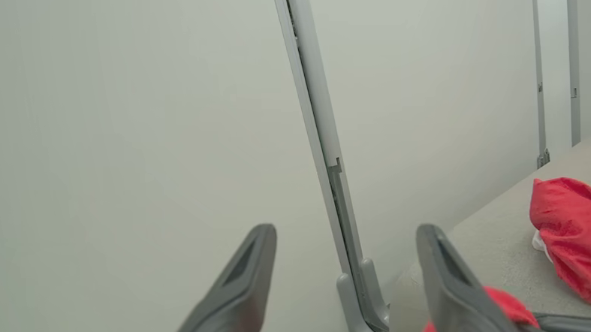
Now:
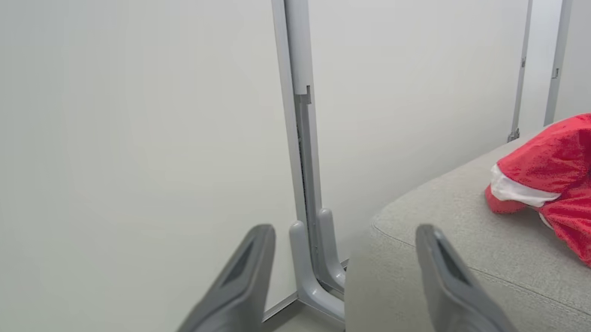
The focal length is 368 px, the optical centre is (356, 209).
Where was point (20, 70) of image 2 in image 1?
[120, 194]
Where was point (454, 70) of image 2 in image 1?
[470, 111]
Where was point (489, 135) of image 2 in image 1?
[518, 161]
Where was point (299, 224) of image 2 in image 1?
[345, 276]
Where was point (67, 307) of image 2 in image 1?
out of view
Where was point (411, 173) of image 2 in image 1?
[443, 212]
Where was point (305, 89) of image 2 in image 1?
[335, 161]
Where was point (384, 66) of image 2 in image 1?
[402, 124]
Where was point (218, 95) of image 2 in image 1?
[264, 182]
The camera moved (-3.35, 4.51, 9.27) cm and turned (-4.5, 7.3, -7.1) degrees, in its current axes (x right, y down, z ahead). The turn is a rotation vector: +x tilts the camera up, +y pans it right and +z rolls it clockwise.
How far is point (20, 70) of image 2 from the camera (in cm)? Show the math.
Same point in image 1: (120, 194)
Lens distortion: too large to triangulate
Estimated depth ~ 38.5 cm
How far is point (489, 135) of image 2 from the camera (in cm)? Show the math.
Same point in image 1: (518, 161)
Lens distortion: small
With the camera's turn undone = (518, 161) rotated by (4.5, -7.3, 7.1) degrees = (472, 151)
Parallax in x = 472 - 489 = -17 px
Pixels from centre = 472 - 356 = 116 px
Depth = (focal length * move right - pixels from centre * move ahead) / parallax = (368 * (-3.35) - 116 * 9.27) / (-17) = (-1232.8 - 1075.32) / (-17) = -2308.12 / (-17) = 135.8 cm
